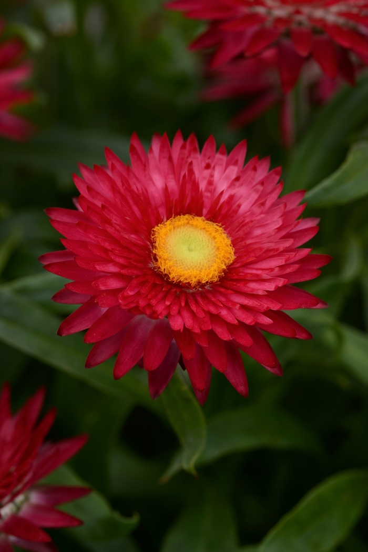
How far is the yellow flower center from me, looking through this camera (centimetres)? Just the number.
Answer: 17.2
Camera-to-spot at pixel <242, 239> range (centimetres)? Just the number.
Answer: 16.9
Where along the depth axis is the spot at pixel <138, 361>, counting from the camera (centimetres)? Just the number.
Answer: 15.6
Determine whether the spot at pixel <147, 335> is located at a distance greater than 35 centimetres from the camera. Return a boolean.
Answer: false
